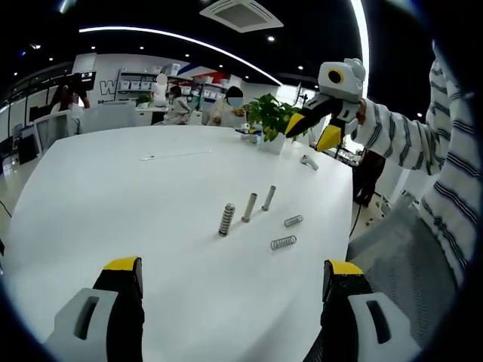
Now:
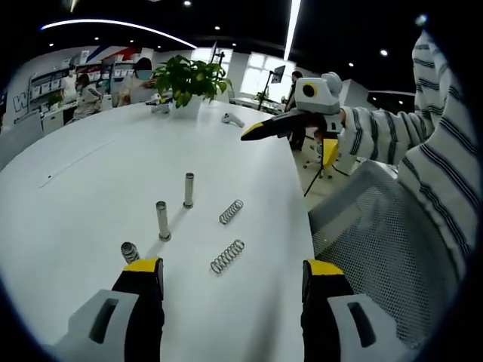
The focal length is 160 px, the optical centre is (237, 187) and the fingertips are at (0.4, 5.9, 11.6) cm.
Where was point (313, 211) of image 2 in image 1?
[353, 241]
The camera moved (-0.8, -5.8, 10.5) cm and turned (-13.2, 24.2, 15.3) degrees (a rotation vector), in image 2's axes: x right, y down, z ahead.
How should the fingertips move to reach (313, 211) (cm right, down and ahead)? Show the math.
Same point in image 1: (353, 241)
Lens distortion: too large to triangulate
Estimated depth ≈ 29.8 cm
Right of the camera ≈ 15.6 cm
Down from the camera ≈ 4.9 cm
From the fingertips = (right, down, depth) - fingertips = (15.6, 4.9, 29.8) - (0.4, 5.9, 11.6) = (15.2, -1.0, 18.2) cm
Is that point where the fingertips would close? no
